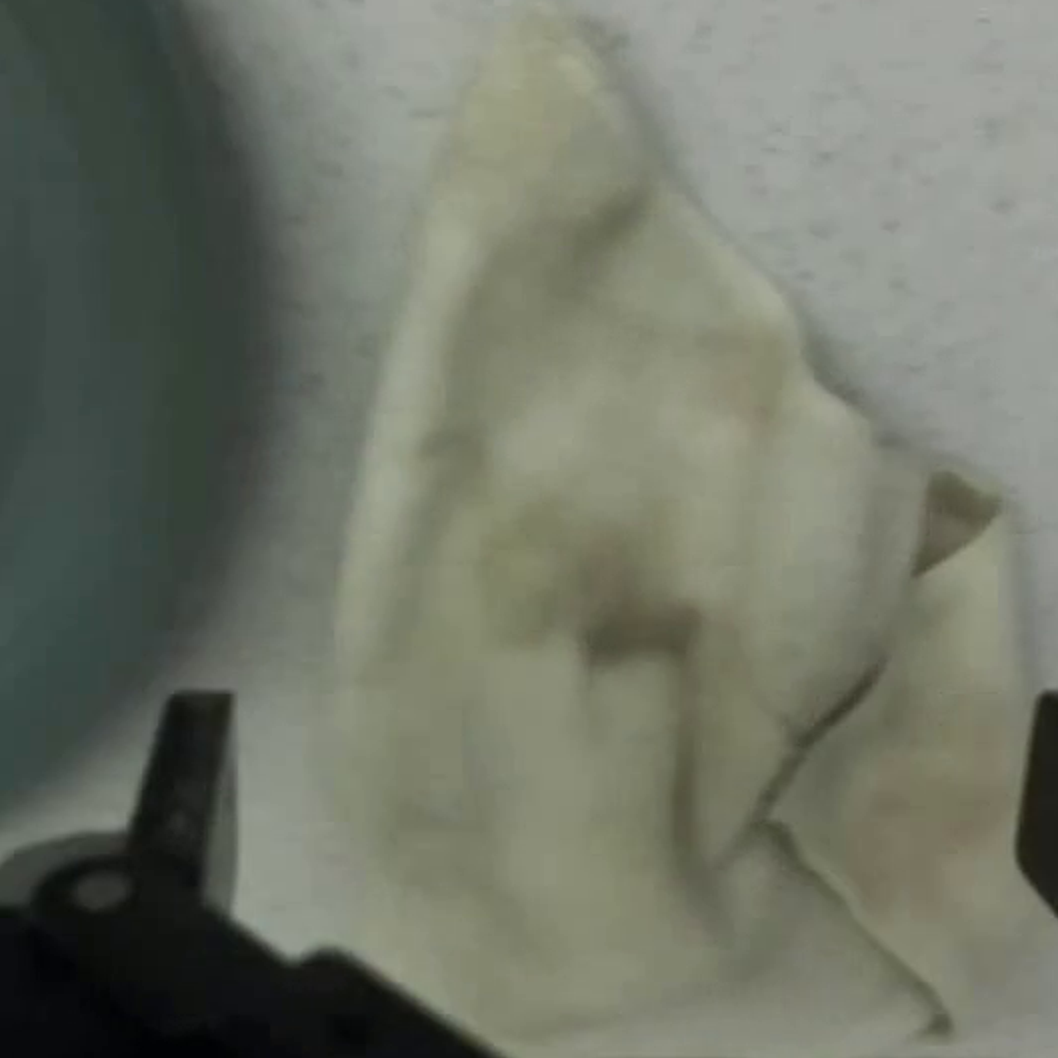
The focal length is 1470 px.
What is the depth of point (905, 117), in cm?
27.5
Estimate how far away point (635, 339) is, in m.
0.285
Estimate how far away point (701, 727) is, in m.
0.278
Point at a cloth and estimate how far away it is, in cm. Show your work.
Pixel: (593, 429)
Edge pixels: (345, 542), (1014, 524)
Size in pixels = sqrt((1014 - 345)**2 + (542 - 524)**2) = 669 px
Physical size ~ 13.4 cm
Depth = focal length * physical size / size in pixels = 1470 * 13.4 / 669 = 29.4 cm
